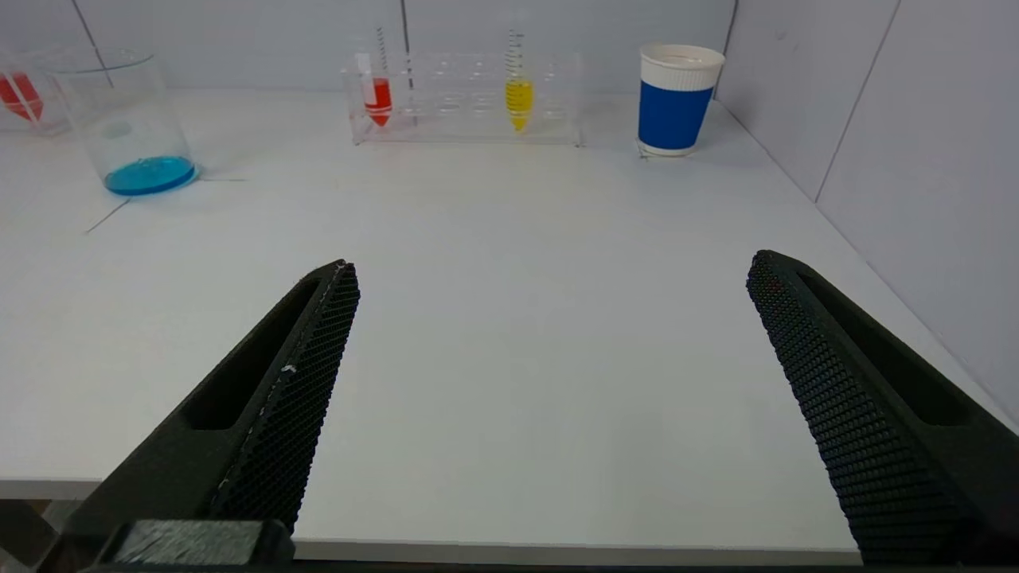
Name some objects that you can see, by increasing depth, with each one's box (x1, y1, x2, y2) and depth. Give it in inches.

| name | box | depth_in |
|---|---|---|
| clear plastic cup | [43, 48, 197, 196] | 15.8 |
| blue white paper cup | [638, 44, 725, 156] | 18.7 |
| tube with yellow liquid | [505, 29, 534, 132] | 20.2 |
| tube with red liquid | [357, 22, 392, 127] | 20.4 |
| clear test tube rack | [342, 53, 584, 146] | 22.1 |

